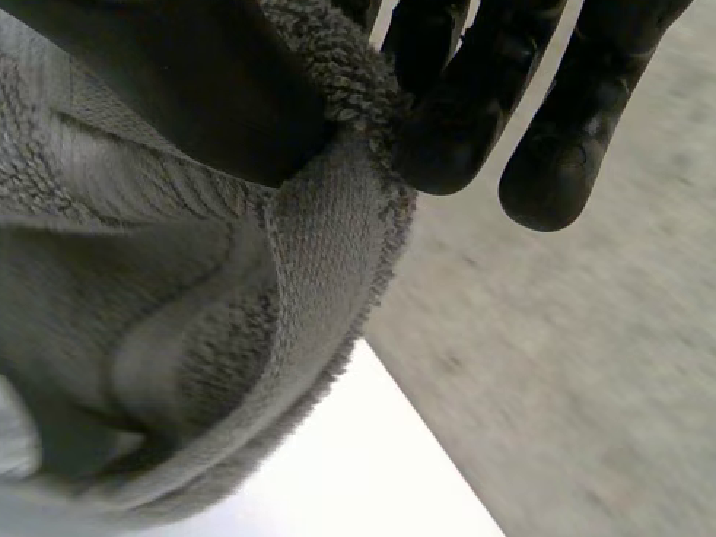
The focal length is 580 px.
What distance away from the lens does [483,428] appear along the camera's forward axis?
26.26 inches

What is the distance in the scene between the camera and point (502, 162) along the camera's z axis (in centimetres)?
65.1

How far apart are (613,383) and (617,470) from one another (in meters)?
0.090

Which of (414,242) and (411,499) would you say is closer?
(411,499)

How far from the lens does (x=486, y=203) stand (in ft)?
2.173

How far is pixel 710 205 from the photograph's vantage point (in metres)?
0.556

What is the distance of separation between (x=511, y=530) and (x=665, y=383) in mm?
236

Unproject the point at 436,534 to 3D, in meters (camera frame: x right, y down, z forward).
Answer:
(0.076, 0.255, 0.566)

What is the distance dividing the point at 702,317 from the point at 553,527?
273 mm

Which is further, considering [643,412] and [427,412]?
[427,412]

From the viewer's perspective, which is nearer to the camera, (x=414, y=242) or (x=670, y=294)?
(x=670, y=294)

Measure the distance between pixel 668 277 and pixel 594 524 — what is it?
269 millimetres

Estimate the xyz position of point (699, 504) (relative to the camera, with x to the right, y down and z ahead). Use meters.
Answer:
(0.333, 0.229, 0.566)

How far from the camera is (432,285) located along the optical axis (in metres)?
0.694

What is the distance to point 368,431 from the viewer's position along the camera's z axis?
1.970 feet

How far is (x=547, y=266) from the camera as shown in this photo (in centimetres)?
63.0

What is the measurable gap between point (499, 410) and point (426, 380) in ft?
0.301

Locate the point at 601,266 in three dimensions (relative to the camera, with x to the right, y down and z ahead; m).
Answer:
(0.257, -0.003, 0.604)

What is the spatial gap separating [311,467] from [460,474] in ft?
0.782

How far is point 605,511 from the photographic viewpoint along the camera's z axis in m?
0.607

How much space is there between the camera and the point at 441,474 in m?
0.642
